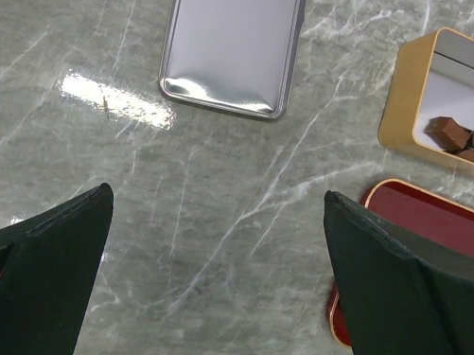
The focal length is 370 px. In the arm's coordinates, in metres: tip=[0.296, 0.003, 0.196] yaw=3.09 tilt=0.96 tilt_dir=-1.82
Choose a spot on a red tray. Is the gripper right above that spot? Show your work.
Red tray: pixel (471, 233)
Going straight down, the gripper lands at: (170, 182)
Offset right in the image ≈ 0.328 m
Offset up in the image ≈ -0.056 m
Image right, in the arm's axes = (cos(yaw), sin(yaw)) = (cos(3.09), sin(3.09)) = (-0.999, 0.052)
Image up, in the arm's axes = (-sin(yaw), cos(yaw)) = (-0.052, -0.999)
Move = offset right × image right + offset up × image up = 0.328 × (-0.999, 0.052) + (-0.056) × (-0.052, -0.999) = (-0.325, 0.073) m
New position = tip + move = (0.296, 0.003) + (-0.325, 0.073) = (-0.029, 0.076) m
Length of the move = √((-0.325)² + 0.073²) = 0.333 m
Lined up (within 0.02 m)? 0.333 ≥ 0.02, so no
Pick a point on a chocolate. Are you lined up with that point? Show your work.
Chocolate: pixel (450, 135)
Going straight down, the gripper lands at: (170, 182)
Offset right in the image ≈ 0.283 m
Offset up in the image ≈ 0.049 m
Image right, in the arm's axes = (cos(yaw), sin(yaw)) = (cos(3.09), sin(3.09)) = (-0.999, 0.052)
Image up, in the arm's axes = (-sin(yaw), cos(yaw)) = (-0.052, -0.999)
Move = offset right × image right + offset up × image up = 0.283 × (-0.999, 0.052) + 0.049 × (-0.052, -0.999) = (-0.285, -0.034) m
New position = tip + move = (0.296, 0.003) + (-0.285, -0.034) = (0.011, -0.031) m
Length of the move = √((-0.285)² + (-0.034)²) = 0.287 m
Lined up (within 0.02 m)? 0.287 ≥ 0.02, so no
